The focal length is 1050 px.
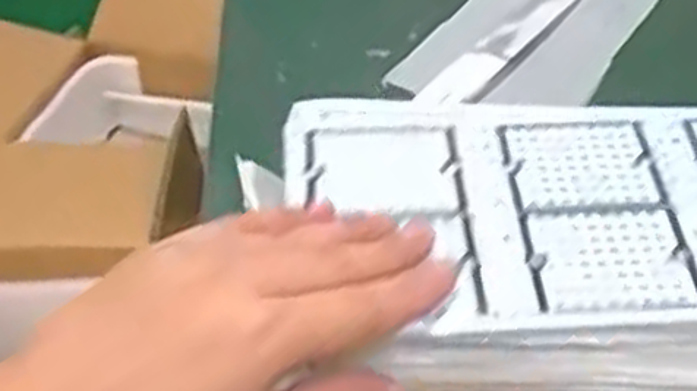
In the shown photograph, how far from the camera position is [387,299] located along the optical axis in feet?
1.19

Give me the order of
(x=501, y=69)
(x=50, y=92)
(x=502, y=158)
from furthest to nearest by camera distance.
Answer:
1. (x=50, y=92)
2. (x=501, y=69)
3. (x=502, y=158)

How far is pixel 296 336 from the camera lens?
329 mm

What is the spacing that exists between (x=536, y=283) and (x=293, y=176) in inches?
4.26

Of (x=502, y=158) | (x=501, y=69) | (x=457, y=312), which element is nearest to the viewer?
(x=457, y=312)

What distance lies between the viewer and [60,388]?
0.32m

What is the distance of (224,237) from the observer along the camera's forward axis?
14.26 inches

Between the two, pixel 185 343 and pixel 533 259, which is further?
pixel 533 259

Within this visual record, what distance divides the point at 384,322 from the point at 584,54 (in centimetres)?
39.1

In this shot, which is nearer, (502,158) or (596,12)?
(502,158)

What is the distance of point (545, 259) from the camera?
1.304 feet

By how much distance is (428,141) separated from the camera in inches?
17.54

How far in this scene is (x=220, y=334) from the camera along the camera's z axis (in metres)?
0.32

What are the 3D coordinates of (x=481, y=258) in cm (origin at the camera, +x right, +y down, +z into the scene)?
(5.0, 2.4, 39.8)

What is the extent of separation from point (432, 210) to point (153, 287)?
0.13 m

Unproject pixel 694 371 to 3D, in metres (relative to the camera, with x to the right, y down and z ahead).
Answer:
(0.134, 0.068, 0.405)

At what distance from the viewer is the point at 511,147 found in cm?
44.2

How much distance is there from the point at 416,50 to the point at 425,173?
0.919ft

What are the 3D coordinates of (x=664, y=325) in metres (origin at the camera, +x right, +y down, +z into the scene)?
(0.115, 0.048, 0.383)

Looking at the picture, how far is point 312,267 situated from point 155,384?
0.07 meters

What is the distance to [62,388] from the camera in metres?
0.32

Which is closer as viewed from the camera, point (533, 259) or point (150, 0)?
point (533, 259)

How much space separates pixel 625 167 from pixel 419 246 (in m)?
0.10
